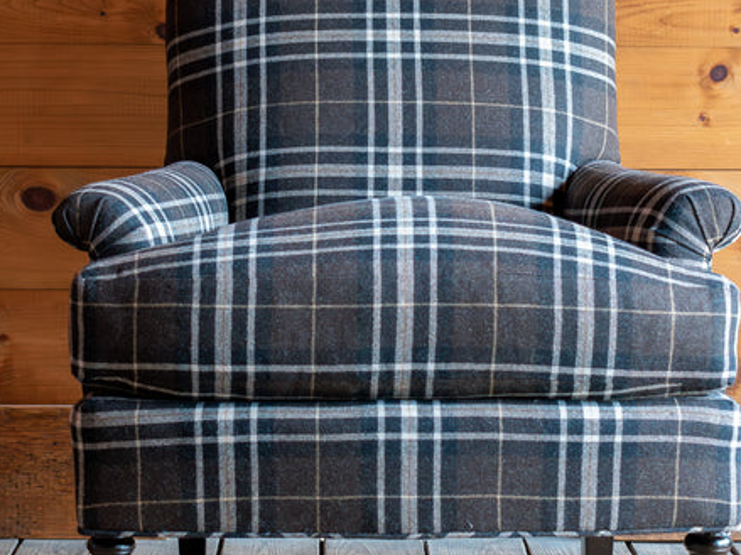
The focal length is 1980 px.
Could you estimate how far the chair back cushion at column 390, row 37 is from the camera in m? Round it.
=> 2.5
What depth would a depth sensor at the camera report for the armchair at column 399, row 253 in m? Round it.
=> 2.1
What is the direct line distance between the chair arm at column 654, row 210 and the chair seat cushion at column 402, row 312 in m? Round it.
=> 0.3
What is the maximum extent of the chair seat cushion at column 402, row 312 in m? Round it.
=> 0.7
